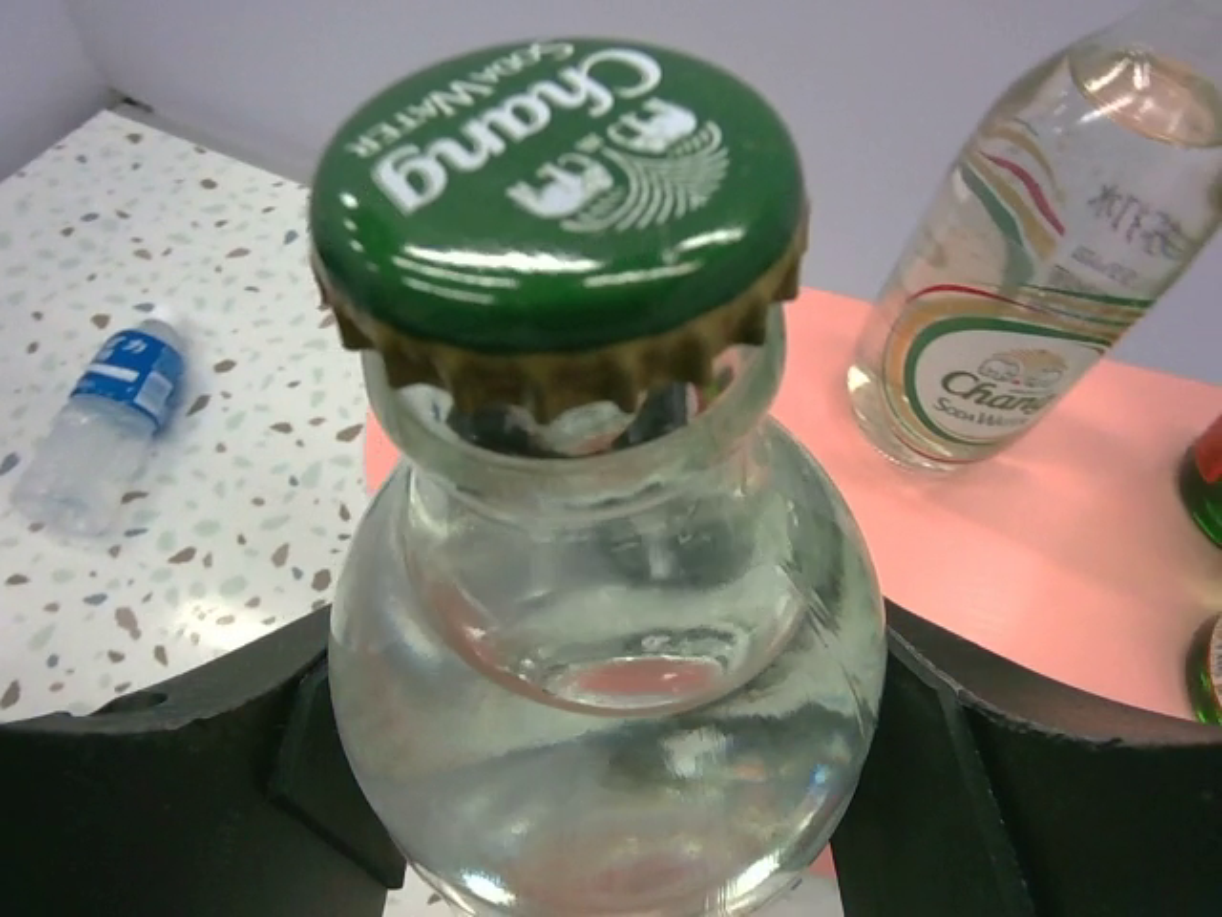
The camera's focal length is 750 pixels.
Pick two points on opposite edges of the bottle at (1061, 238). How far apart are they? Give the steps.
Actual size ≈ 6.2 cm
Edge pixels: (964, 148), (1143, 314)
Size in the image = sqrt((1143 - 964)^2 + (314 - 148)^2) = 244 px
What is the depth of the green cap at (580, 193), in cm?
5.8
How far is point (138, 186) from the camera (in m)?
0.785
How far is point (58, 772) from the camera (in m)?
0.048
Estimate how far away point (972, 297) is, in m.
0.196
